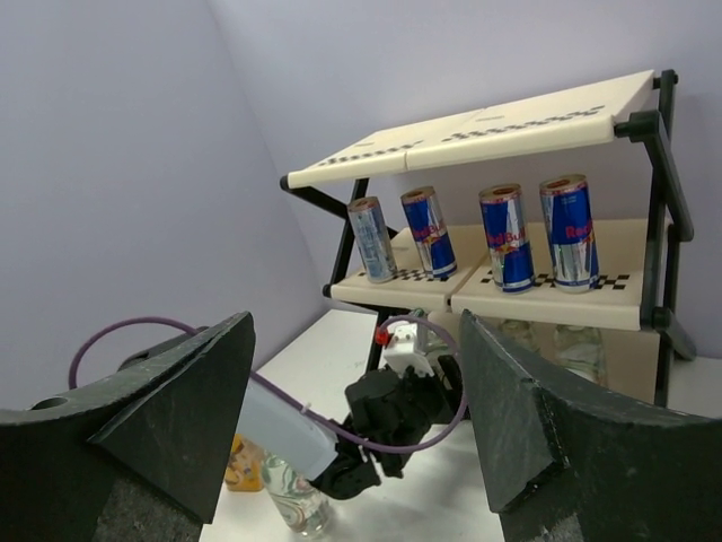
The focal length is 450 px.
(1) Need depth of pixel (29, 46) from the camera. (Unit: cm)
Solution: 71.0 cm
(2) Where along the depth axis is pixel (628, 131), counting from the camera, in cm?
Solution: 39.0 cm
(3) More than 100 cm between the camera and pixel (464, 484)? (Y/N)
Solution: N
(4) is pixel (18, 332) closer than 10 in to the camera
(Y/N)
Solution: N
